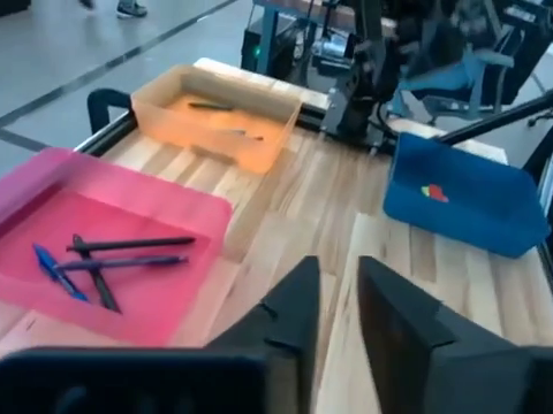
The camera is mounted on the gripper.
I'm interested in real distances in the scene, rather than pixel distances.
Distance from the point at (369, 38) to the point at (287, 329)? Tell me briefly. 607 mm or so.
Of the point at (369, 38) and the point at (512, 96), which one is farther from the camera? Tell me briefly. I'd go with the point at (512, 96).
Nearer to camera: the point at (272, 125), or the point at (366, 330)? Tell me briefly. That's the point at (366, 330).
